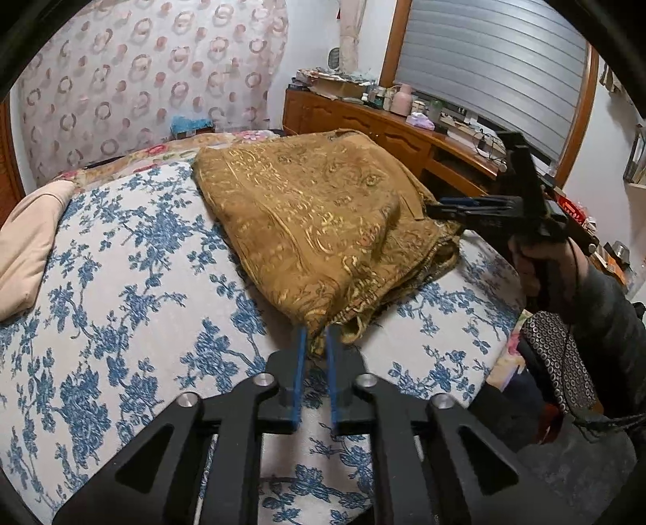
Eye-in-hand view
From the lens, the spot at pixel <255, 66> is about 144 cm away.
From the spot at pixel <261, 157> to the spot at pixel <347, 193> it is 13 cm.
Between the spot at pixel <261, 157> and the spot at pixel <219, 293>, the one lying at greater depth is the spot at pixel <261, 157>.
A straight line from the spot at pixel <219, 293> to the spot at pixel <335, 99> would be 175 cm long.
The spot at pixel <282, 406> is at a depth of 7 cm.
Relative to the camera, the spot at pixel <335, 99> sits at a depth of 143 cm.
